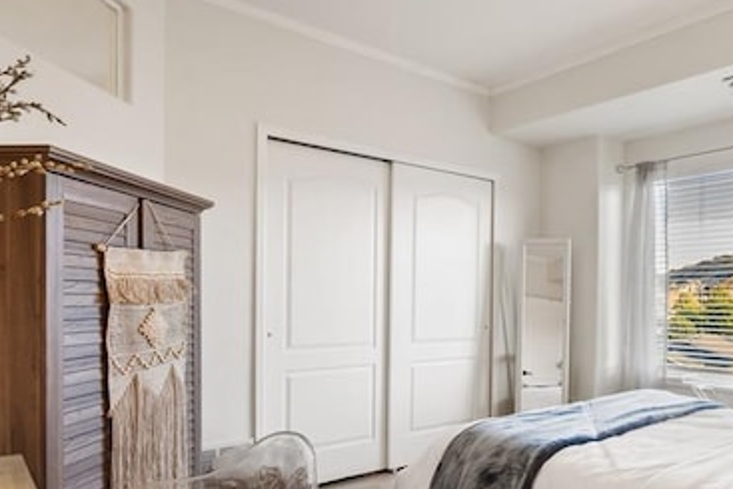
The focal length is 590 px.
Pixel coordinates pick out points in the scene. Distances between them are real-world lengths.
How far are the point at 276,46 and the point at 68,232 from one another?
226cm

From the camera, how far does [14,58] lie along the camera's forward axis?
2.48m

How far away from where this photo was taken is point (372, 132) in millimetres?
4104

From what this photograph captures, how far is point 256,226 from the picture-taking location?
11.9ft

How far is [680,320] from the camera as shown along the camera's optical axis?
160 inches

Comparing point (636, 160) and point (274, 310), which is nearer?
point (274, 310)

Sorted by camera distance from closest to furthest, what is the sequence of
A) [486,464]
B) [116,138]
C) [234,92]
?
1. [486,464]
2. [116,138]
3. [234,92]

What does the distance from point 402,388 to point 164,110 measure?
2.24 m

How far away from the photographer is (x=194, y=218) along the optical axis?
2.66 m

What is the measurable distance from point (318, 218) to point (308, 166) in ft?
1.06

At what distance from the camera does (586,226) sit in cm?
448

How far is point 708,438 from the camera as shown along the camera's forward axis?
216 cm

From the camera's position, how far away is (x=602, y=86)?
372 cm

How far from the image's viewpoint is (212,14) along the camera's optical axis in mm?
3604

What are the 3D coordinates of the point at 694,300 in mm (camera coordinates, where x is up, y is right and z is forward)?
(-398, 2410, 3982)

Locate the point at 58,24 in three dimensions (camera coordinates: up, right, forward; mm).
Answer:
(867, -1207, 2792)

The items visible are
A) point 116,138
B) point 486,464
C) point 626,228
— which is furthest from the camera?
point 626,228

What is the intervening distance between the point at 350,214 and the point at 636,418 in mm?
2268

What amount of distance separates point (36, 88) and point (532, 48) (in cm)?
272

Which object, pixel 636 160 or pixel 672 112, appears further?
pixel 636 160

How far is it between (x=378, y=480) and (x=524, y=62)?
3021 mm

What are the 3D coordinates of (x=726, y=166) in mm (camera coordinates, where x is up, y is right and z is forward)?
(561, 2517, 3844)

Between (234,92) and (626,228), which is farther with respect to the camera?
(626,228)
